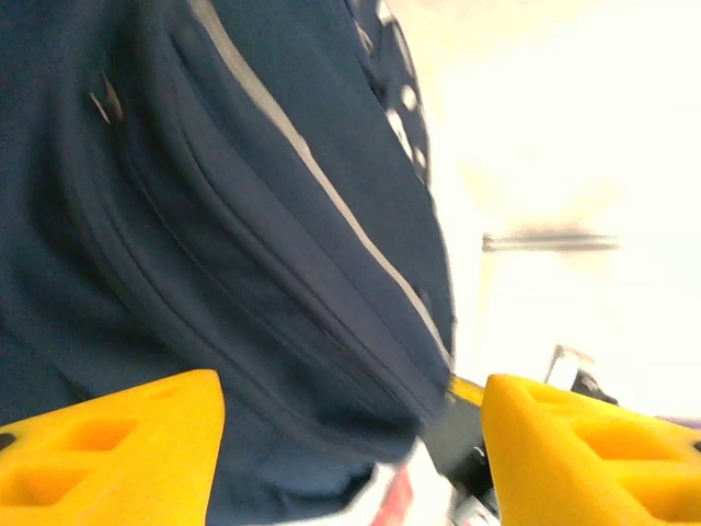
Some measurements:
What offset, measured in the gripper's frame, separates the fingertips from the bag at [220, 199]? The hand-frame displacement from the fingertips to the bag at [220, 199] is 4.3 centimeters left, 2.3 centimeters up and 5.9 centimeters forward.
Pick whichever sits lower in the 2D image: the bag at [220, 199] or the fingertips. The fingertips are lower in the 2D image.
